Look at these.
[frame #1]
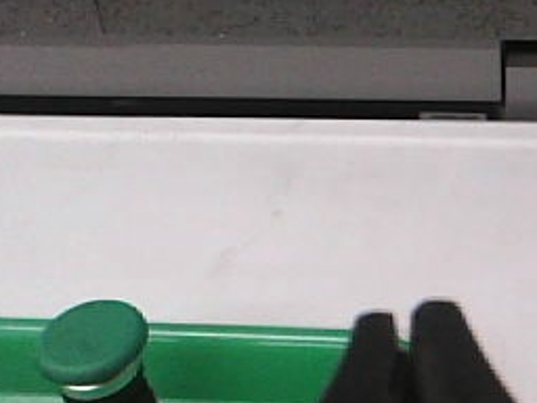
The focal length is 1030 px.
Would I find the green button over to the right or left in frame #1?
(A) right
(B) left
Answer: B
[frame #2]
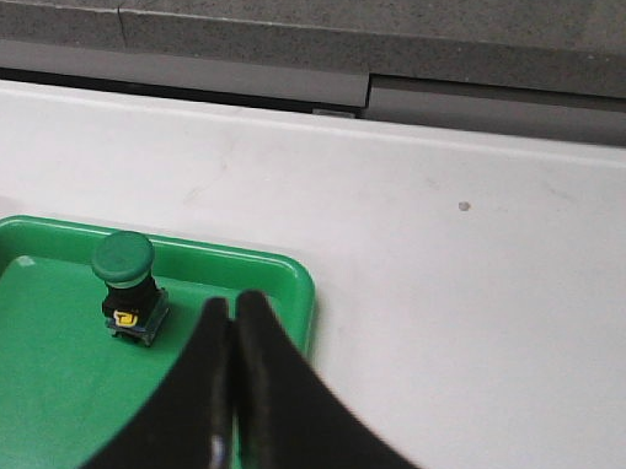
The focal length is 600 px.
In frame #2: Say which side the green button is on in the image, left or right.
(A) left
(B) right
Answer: A
